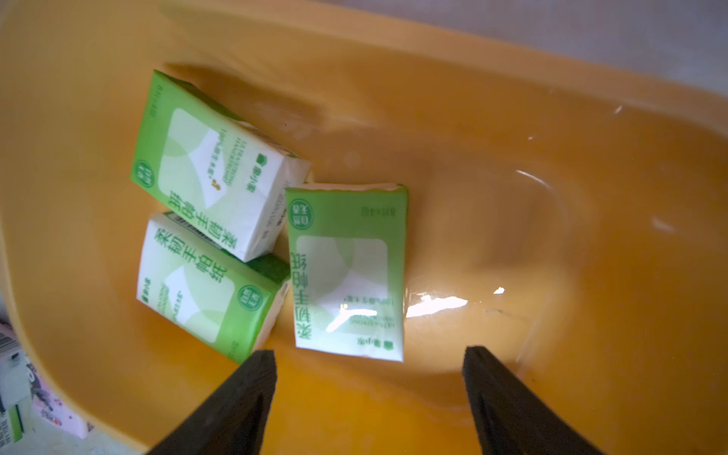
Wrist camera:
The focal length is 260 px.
- Pixel (205, 357) or pixel (479, 201), which one's closer?
A: pixel (205, 357) B: pixel (479, 201)
- B: pixel (479, 201)
- Depth to pixel (595, 265), please.
A: 34 cm B: 59 cm C: 11 cm D: 19 cm
- C: 11 cm
- For pixel (160, 245) and pixel (82, 68), which is farther from the camera?
A: pixel (160, 245) B: pixel (82, 68)
- A: pixel (160, 245)
- What's the as-the-crow-flies distance from pixel (160, 245) to pixel (253, 184)?
A: 2 cm B: 6 cm C: 3 cm
- B: 6 cm
- Need depth of pixel (310, 290) from the camera.
A: 7 cm B: 12 cm C: 31 cm D: 19 cm
- B: 12 cm
- Along the viewing direction, how far away is pixel (253, 184)?
A: 11 cm B: 24 cm C: 5 cm D: 2 cm
- A: 11 cm
- Quick check: how far is pixel (205, 357) from pixel (479, 201)?
A: 31 cm B: 17 cm C: 9 cm
- B: 17 cm
- Could you work out the distance between pixel (82, 68) and pixel (310, 290)?
A: 12 cm B: 23 cm
- A: 12 cm
